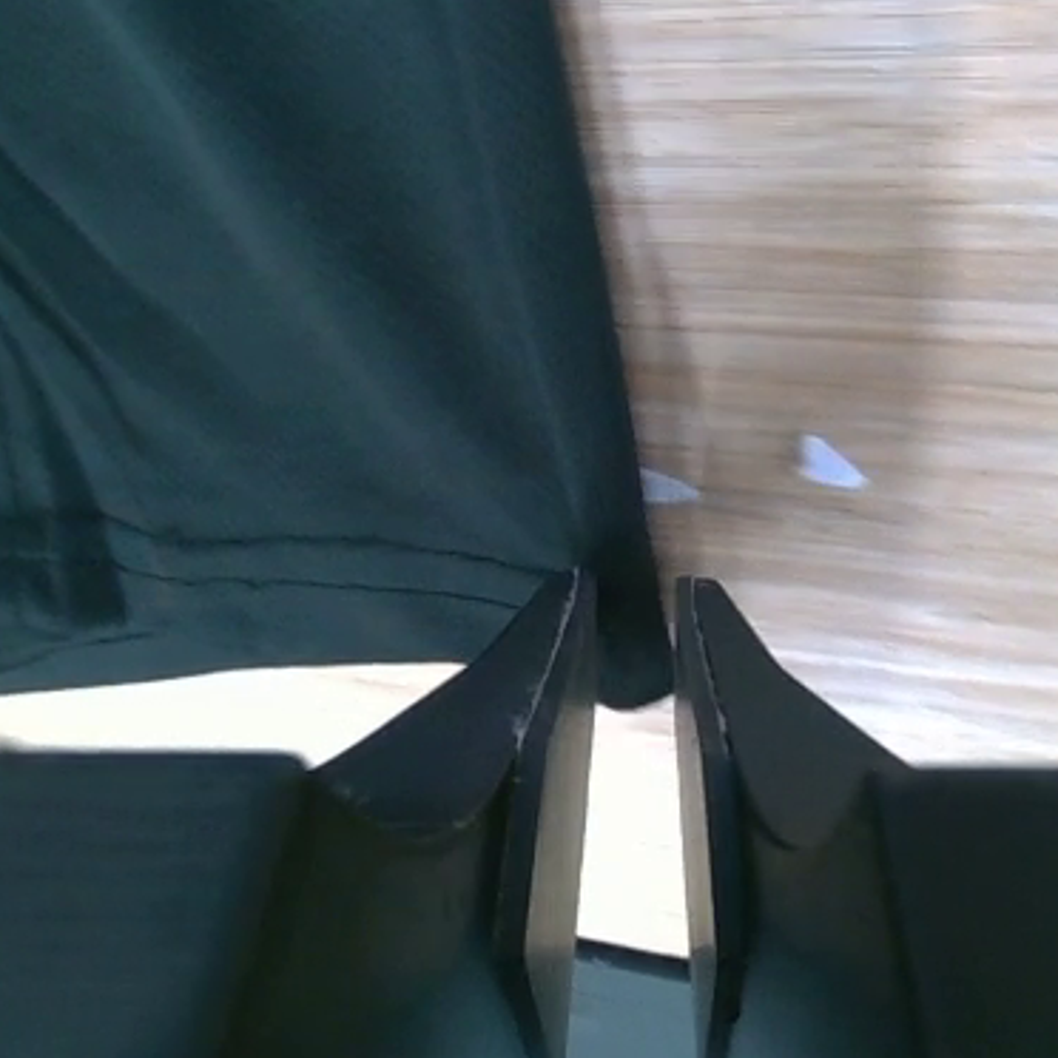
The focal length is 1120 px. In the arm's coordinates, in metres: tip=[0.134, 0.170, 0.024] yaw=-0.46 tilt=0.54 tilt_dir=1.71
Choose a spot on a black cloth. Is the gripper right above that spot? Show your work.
Black cloth: pixel (174, 317)
Where the gripper would land: (651, 574)
Offset right in the picture ≈ -0.076 m
Offset up in the picture ≈ 0.029 m
Picture right, in the arm's axes = (cos(yaw), sin(yaw)) = (cos(-0.46), sin(-0.46)) = (0.896, -0.444)
Picture up, in the arm's axes = (-sin(yaw), cos(yaw)) = (0.444, 0.896)
Move = offset right × picture right + offset up × picture up = -0.076 × (0.896, -0.444) + 0.029 × (0.444, 0.896) = (-0.055, 0.060) m
Goal = tip + move = (0.134, 0.170) + (-0.055, 0.060) = (0.079, 0.230) m
Distance to move = √((-0.055)² + 0.060²) = 0.081 m
Lined up (within 0.02 m)? 0.081 ≥ 0.02, so no
